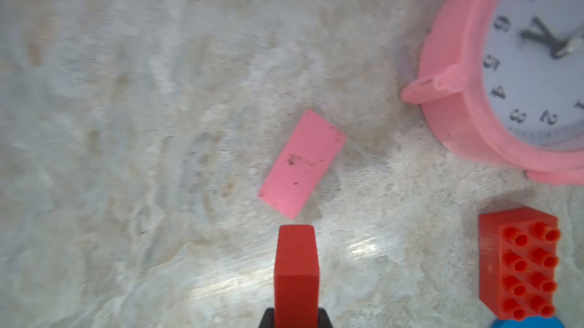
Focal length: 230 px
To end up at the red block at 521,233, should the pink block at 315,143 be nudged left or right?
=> right
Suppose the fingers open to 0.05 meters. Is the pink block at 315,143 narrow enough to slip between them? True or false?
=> true
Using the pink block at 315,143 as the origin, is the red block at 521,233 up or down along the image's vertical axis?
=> down
